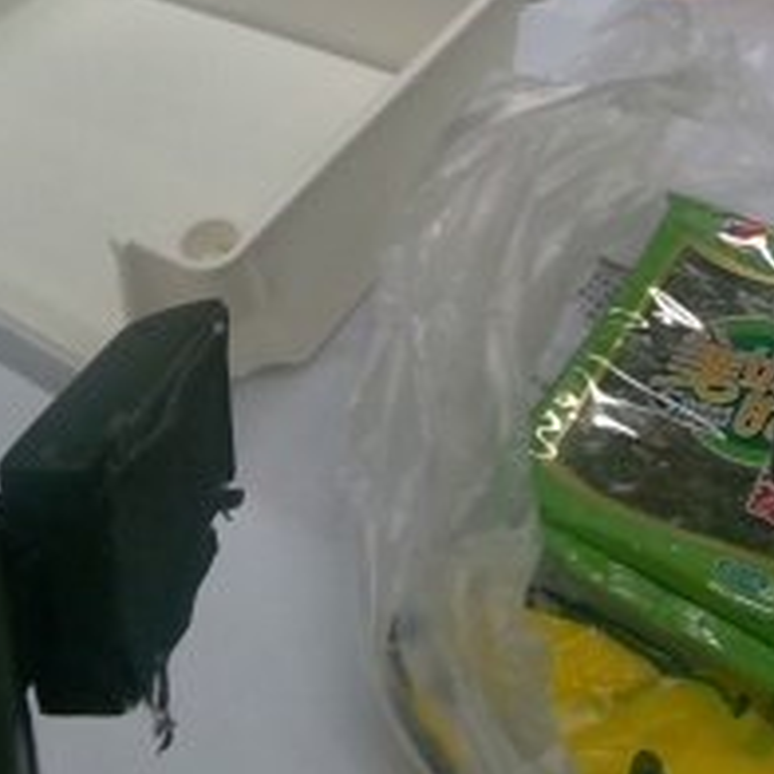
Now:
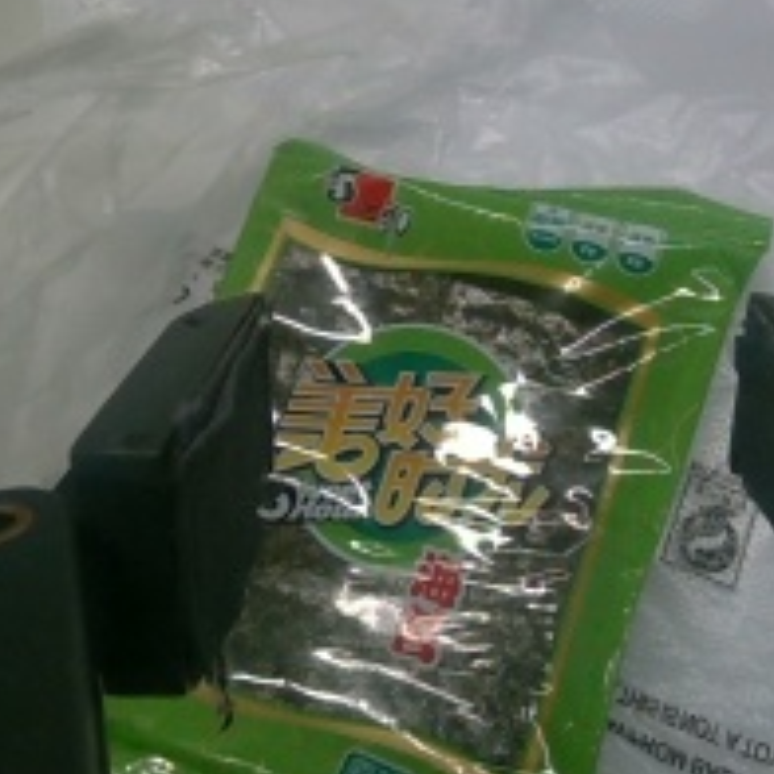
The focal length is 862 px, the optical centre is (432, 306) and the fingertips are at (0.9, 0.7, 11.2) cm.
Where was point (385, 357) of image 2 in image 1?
[748, 335]
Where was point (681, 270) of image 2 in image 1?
out of view
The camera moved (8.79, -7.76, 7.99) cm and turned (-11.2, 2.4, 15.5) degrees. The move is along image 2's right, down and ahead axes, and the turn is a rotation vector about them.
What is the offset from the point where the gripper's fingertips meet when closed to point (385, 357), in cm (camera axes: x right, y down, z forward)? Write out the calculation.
Match in image 1: (748, 335)
Lens distortion: small
Without the rotation = (748, 335) rotated by (11.2, -2.4, -15.5) degrees = (688, 86)
Shift in x = 688 - 385 = 303 px
Pixels from centre = 688 - 432 = 256 px
Depth = (focal length * move right - pixels from centre * move ahead) / shift = (862 * 8.79 - 256 * 7.99) / 303 = (7576.98 - 2045.44) / 303 = 5531.54 / 303 = 18.3 cm
Right of the camera = (x - centre x) * depth / focal length = (385 - 432) * 18.3 / 862 = -1.0 cm
Down from the camera = (y - centre y) * depth / focal length = (357 - 306) * 18.3 / 862 = 1.1 cm
Offset = (right, down, depth) - fingertips = (-1.0, 1.1, 18.3) - (0.9, 0.7, 11.2) = (-1.9, 0.4, 7.1) cm
Between the fingers? no
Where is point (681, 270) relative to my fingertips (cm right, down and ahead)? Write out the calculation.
Match in image 1: out of view, so can't triangulate
Estimated depth ~ 17.6 cm
Right of the camera = (x - centre x) * depth / focal length = (681 - 432) * 17.6 / 862 = 5.1 cm
Down from the camera = (y - centre y) * depth / focal length = (270 - 306) * 17.6 / 862 = -0.7 cm
Offset = (right, down, depth) - fingertips = (5.1, -0.7, 17.6) - (0.9, 0.7, 11.2) = (4.2, -1.4, 6.4) cm
Between the fingers? no
